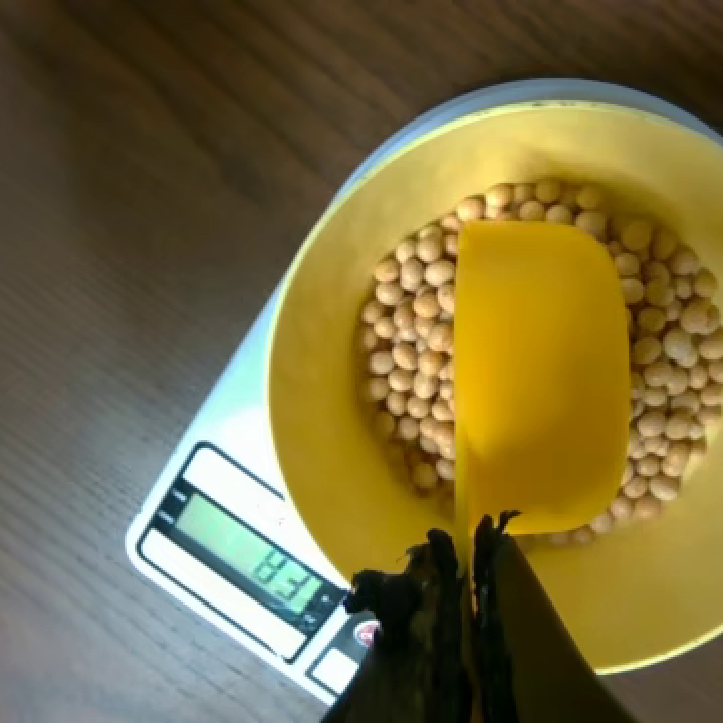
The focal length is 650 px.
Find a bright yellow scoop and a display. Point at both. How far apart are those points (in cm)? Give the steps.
Bright yellow scoop: pixel (543, 350), depth ≈ 11.9 cm
Display: pixel (221, 535), depth ≈ 21.6 cm
Gap in the image plane ≈ 11.0 cm
Depth gap = 21.6 - 11.9 = 9.7 cm
Total distance = √(gap in the image plane² + depth gap²) = √(11.0² + 9.7²) = 14.7 cm
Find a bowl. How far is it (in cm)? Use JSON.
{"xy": [659, 585], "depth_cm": 15.2}
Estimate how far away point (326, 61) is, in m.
0.204
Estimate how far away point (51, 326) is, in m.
0.228
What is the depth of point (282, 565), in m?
0.216
